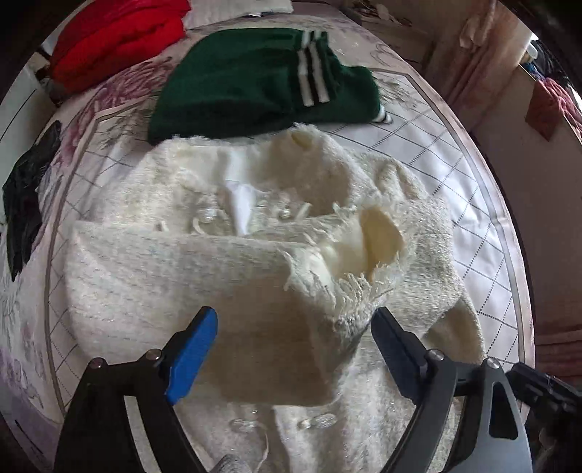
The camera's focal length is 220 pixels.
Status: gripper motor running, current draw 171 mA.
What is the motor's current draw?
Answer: The motor's current draw is 171 mA.
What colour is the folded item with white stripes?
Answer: The folded item with white stripes is dark green.
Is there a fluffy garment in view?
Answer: Yes, a fluffy garment is in view.
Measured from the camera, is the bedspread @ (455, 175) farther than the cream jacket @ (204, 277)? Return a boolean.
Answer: true
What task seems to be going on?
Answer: Folding clothes.
